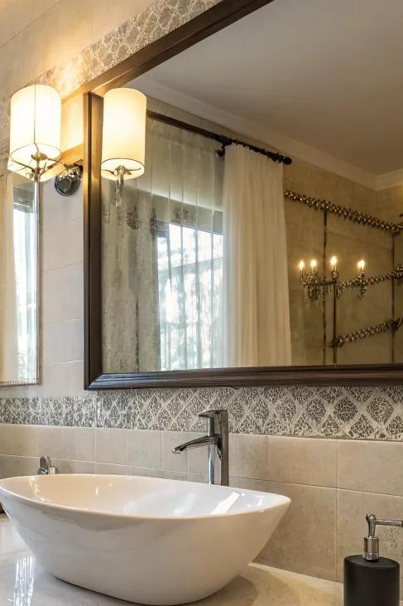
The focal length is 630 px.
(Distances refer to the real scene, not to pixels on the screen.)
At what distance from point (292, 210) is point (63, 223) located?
86 centimetres

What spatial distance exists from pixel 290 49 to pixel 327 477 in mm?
838

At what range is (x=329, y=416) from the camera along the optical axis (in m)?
1.20

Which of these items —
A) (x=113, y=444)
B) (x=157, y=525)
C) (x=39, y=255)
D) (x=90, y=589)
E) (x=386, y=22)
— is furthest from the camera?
(x=39, y=255)

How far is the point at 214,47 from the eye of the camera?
4.98 feet

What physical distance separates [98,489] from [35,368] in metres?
0.65

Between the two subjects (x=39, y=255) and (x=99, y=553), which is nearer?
(x=99, y=553)

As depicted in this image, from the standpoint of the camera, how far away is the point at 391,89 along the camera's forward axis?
121cm

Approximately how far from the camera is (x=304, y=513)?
3.92ft

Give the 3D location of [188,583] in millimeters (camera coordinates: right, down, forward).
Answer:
(-18, 422, 903)

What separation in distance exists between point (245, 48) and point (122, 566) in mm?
1083

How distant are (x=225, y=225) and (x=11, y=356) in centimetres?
97

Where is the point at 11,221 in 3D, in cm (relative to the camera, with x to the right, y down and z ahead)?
(-64, -26, 217)

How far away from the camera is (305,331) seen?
1.25 meters

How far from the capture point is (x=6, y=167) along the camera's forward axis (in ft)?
7.30

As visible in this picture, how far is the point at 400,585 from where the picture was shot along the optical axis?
40.7 inches

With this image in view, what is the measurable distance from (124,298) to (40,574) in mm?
788

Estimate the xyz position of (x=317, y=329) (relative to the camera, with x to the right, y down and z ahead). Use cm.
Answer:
(21, 6, 123)

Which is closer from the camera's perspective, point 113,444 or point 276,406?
point 276,406

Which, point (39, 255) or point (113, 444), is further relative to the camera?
point (39, 255)

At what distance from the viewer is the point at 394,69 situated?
120 centimetres

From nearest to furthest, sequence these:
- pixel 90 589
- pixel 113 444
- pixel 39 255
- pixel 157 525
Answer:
1. pixel 157 525
2. pixel 90 589
3. pixel 113 444
4. pixel 39 255

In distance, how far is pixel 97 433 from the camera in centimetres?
169
